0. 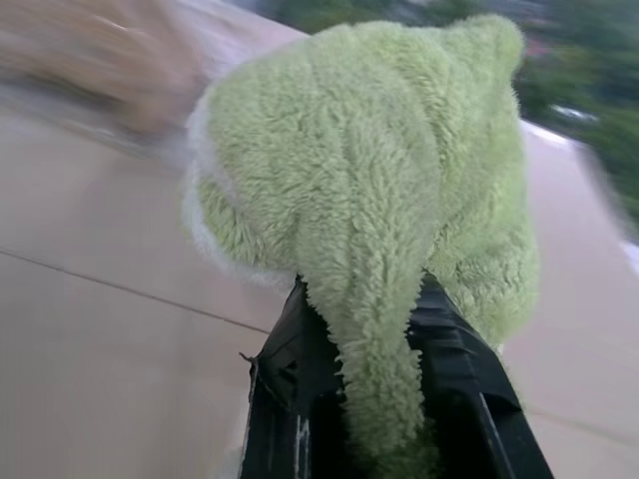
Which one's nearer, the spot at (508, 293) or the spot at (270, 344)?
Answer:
The spot at (270, 344).
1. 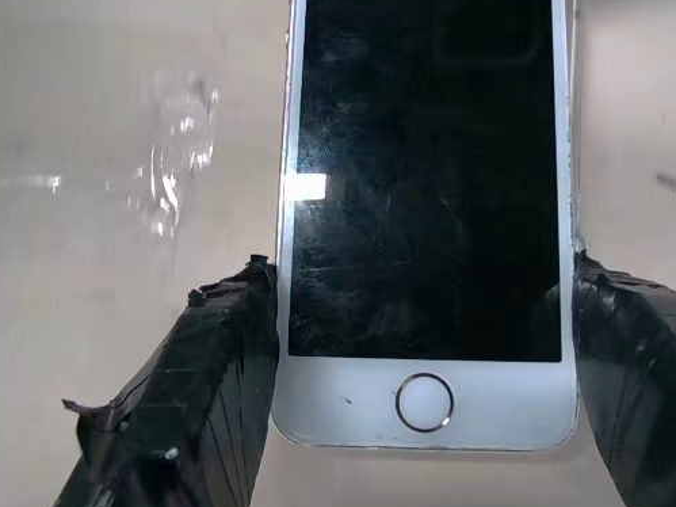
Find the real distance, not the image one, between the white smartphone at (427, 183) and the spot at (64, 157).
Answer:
About 0.079 m.
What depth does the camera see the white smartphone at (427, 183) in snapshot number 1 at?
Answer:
About 0.101 m.
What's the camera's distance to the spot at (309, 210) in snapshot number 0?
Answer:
About 0.064 m.
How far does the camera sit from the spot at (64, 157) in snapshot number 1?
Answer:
About 0.119 m.
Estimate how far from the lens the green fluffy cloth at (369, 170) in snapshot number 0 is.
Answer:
About 0.063 m.
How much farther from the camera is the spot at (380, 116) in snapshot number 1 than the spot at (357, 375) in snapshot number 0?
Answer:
0.049 m.
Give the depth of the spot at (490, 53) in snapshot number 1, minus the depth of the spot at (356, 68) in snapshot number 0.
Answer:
0.032 m.
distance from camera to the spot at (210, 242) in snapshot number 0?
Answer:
About 0.080 m.
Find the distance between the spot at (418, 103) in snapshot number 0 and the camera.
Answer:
About 0.072 m.
